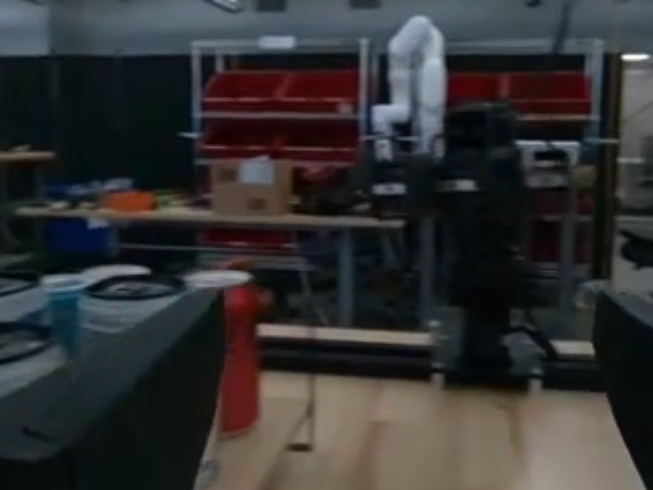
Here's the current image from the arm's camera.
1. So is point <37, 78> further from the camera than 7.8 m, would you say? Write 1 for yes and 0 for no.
0
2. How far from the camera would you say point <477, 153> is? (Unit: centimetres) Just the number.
58.9
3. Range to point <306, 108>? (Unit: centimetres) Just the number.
370.2
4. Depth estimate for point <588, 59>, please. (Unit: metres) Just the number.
3.639
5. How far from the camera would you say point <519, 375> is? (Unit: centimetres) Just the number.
73.3
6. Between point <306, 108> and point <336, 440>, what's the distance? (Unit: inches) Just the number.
127.0
